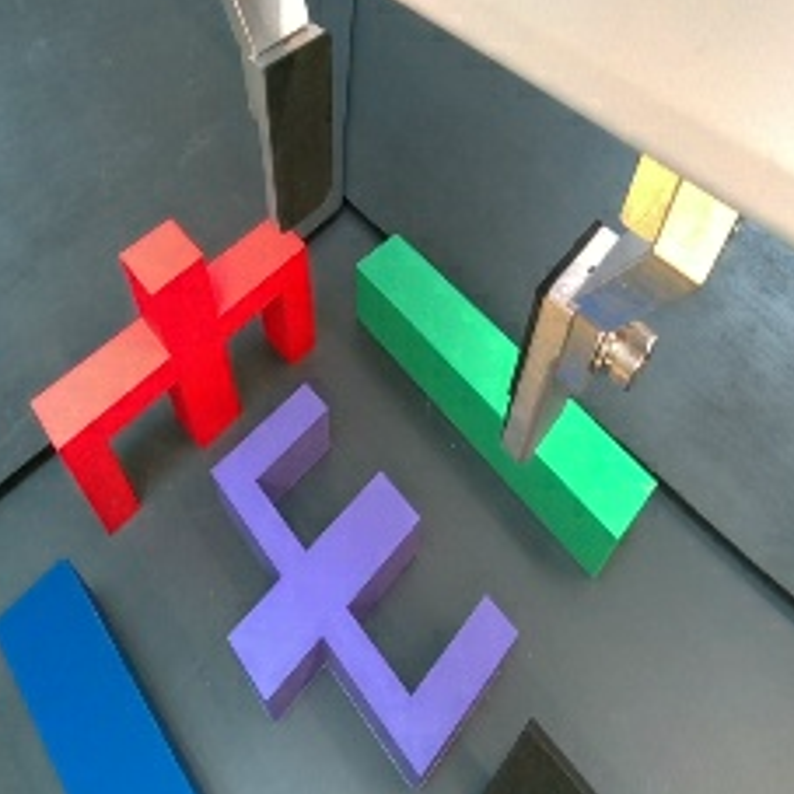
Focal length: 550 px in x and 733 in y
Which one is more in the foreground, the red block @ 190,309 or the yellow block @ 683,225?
The yellow block.

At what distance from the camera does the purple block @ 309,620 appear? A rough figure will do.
Approx. 10 inches.

